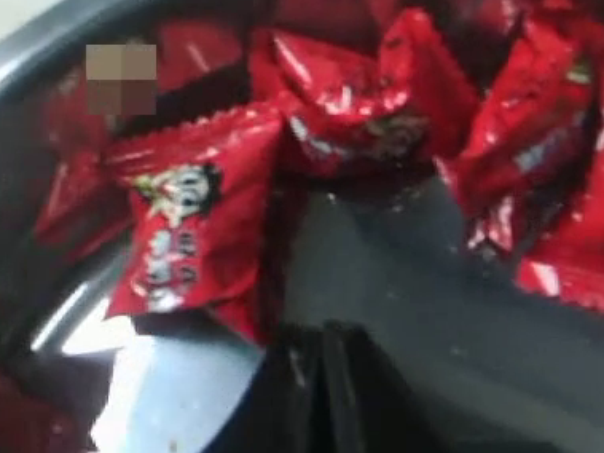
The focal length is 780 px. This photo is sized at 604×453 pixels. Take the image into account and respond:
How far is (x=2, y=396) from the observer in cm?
12.1

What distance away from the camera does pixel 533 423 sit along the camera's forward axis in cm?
12.1

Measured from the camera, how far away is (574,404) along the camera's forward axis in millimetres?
121

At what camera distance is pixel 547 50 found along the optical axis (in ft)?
0.384

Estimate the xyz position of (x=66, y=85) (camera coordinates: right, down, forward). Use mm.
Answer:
(-36, -22, 121)

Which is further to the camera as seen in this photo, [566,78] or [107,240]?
[107,240]

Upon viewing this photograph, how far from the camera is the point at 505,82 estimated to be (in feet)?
0.389

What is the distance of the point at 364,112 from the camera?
0.394 feet

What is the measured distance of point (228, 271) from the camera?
12.7cm

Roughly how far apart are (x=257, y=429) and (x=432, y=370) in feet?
0.156

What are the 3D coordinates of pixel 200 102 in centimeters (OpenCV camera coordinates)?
(-1.7, -2.1, 13.2)

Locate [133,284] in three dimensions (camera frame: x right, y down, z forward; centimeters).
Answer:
(-2.7, 0.9, 12.7)

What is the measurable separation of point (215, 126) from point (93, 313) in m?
0.038

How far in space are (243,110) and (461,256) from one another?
0.142 feet

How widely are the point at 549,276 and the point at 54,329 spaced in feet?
0.266

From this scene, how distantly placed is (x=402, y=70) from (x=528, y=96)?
0.020m

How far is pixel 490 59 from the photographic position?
125 millimetres

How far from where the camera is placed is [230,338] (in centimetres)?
13.4
